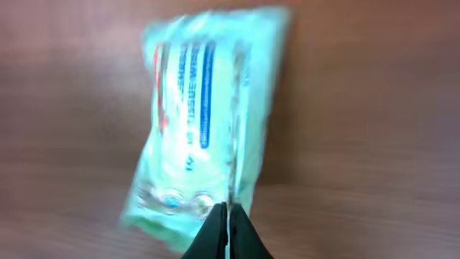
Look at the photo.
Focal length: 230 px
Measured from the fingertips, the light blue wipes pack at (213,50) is 3.0 inches away.
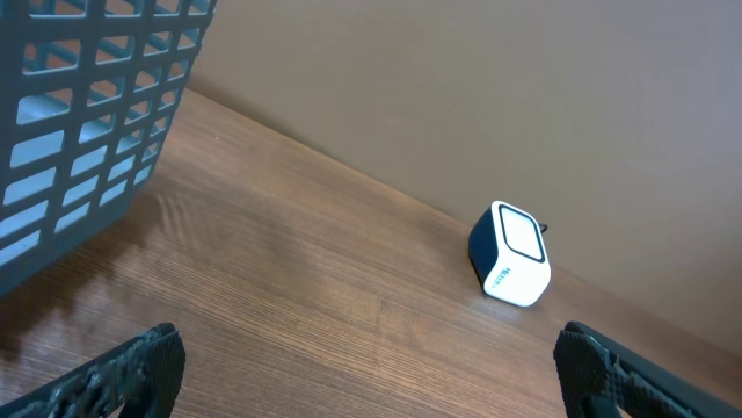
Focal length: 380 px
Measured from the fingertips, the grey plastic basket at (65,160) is 7.6 inches away.
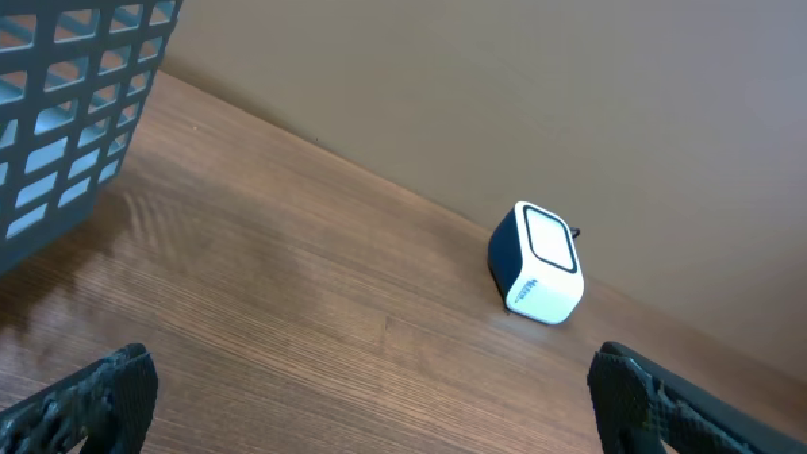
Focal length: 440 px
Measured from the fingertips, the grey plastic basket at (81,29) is 7.5 inches away.
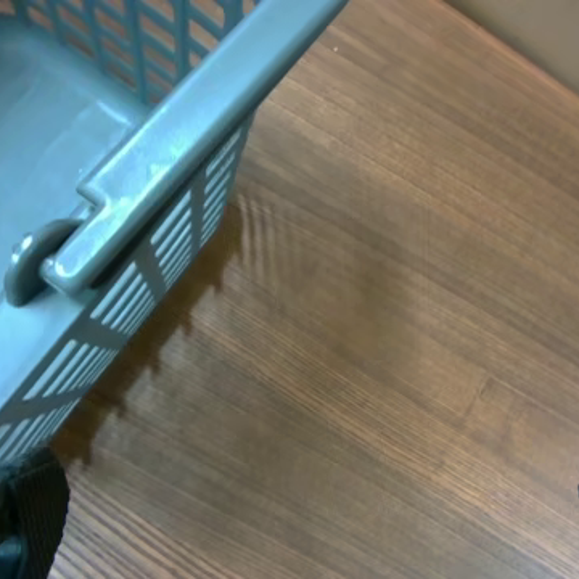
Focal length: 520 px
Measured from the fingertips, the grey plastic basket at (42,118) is 14.6 inches away.
